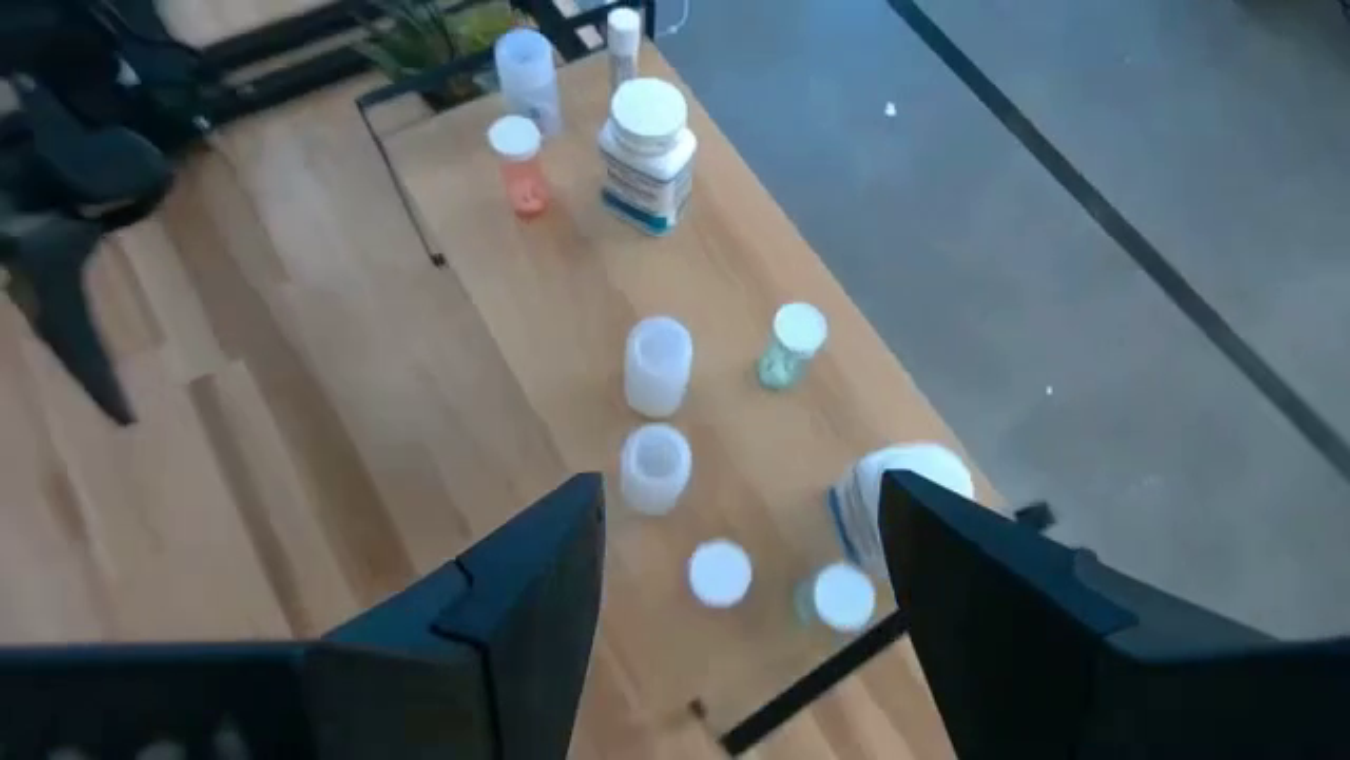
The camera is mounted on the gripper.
Q1. Say which is more distant from the camera: the white cap @ (720, 562) or the white bottle @ (648, 144).
A1. The white bottle.

Q2. Is the breadth of the white bottle @ (648, 144) smaller than 7 cm?
A2. Yes.

Q3. What size is the white bottle @ (648, 144) along its longest edge in centimeters?
A3. 8.6 cm.

Q4. Give me the width of the white cap @ (720, 562), please. (Unit: centimeters)
A4. 2.7 cm.

